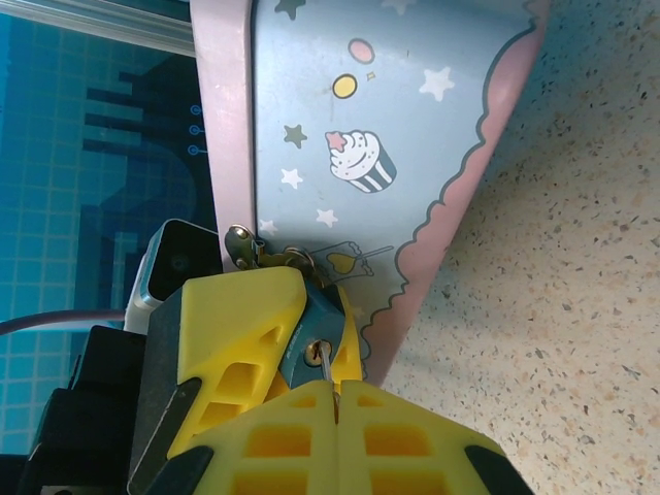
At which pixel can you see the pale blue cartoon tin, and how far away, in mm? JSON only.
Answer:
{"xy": [413, 124], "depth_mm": 91}

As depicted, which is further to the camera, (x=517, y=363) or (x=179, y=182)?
(x=179, y=182)

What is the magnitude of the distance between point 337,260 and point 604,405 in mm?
126

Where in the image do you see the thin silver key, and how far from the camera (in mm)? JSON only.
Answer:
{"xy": [326, 363], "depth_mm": 111}

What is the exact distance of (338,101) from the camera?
0.092 metres

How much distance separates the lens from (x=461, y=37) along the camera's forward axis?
77mm

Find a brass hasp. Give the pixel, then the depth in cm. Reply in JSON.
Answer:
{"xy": [245, 248], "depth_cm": 13.3}

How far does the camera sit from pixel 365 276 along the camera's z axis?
4.93 inches

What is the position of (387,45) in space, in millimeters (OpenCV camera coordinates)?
(11, -42, 82)

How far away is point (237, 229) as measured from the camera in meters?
0.129

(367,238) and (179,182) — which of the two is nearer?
(367,238)

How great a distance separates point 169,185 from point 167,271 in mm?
573

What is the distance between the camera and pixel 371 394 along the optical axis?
8.2 centimetres

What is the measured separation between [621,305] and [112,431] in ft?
0.625

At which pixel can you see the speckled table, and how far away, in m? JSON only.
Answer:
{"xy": [557, 308], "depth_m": 0.180}

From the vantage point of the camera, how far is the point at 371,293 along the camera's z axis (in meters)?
0.129

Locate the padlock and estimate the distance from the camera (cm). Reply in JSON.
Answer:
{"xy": [321, 328], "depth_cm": 10.8}

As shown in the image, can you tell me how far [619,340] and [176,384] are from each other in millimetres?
160

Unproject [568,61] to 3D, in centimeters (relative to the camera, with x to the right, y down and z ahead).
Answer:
(10.8, -8.7, 18.2)

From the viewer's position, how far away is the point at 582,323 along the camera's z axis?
169 mm

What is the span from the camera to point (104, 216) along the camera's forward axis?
2.157 feet

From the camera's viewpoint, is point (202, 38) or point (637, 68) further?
point (637, 68)
